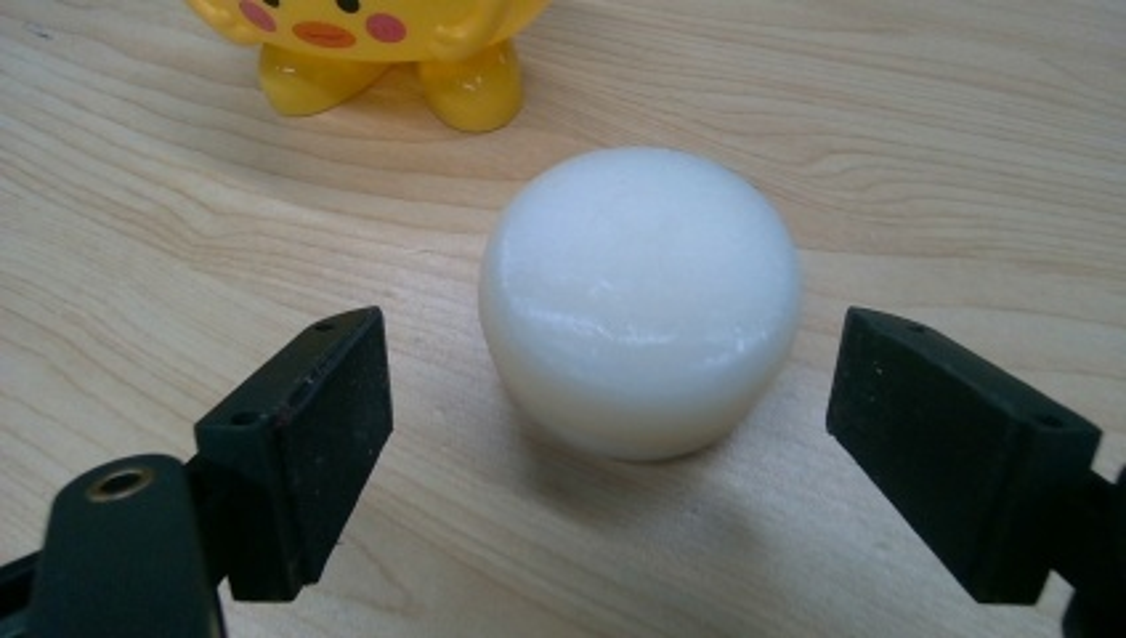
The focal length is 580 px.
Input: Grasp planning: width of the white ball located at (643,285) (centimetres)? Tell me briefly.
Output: Close to 6.1 cm.
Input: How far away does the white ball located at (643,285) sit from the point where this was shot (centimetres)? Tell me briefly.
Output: 10.9 cm, roughly.
